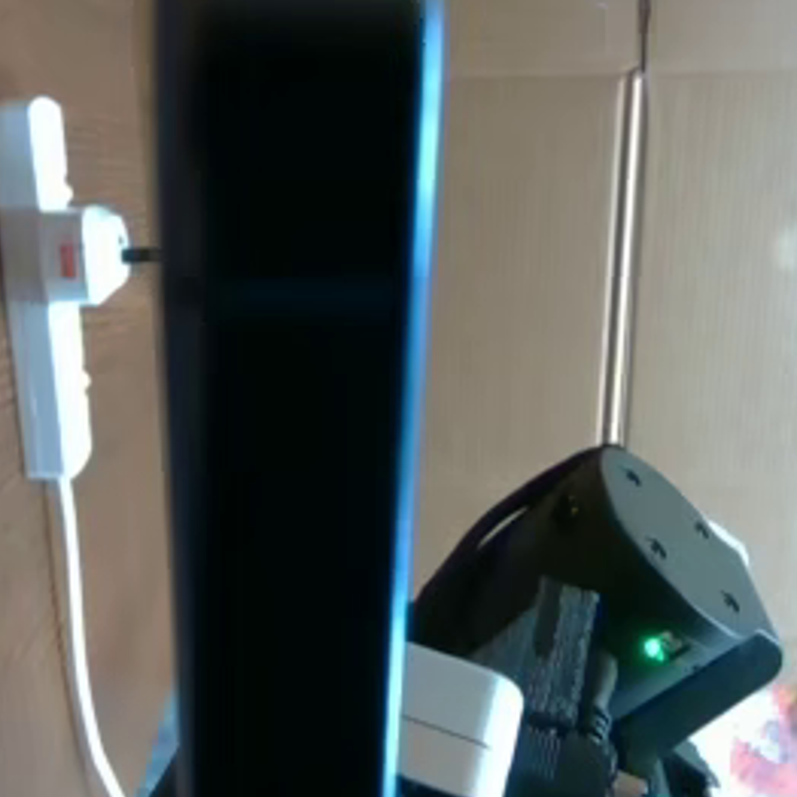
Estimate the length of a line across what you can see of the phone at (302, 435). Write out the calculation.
Real span ≈ 1.2 cm
Endpoints: (171, 435), (415, 435)
Span in the image = 415 - 171 = 244 px
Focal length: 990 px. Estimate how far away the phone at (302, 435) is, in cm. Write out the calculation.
Depth = focal length · real span / span in the image = 990 · 1.2 / 244 = 4.9 cm
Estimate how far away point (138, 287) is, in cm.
84.1
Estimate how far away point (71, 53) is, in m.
0.66
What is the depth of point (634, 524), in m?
0.24
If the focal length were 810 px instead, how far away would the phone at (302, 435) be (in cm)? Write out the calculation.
Depth = focal length · real span / span in the image = 810 · 1.2 / 244 = 4.0 cm
